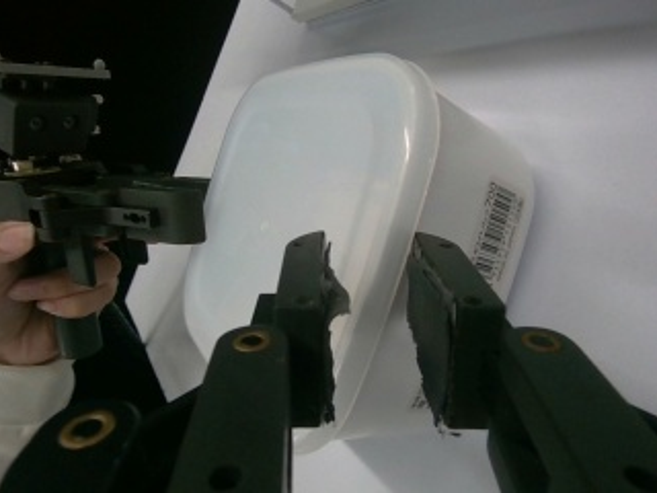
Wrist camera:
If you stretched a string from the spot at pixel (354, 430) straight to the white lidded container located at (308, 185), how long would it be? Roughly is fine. 7 cm.
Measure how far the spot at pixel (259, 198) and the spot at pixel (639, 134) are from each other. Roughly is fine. 12 cm.
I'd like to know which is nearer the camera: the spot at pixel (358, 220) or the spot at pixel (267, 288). The spot at pixel (358, 220).
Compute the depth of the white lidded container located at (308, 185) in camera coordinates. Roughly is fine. 12 cm.
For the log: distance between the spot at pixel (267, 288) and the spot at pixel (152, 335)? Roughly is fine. 32 cm.
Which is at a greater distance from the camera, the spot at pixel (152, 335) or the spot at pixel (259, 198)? The spot at pixel (152, 335).
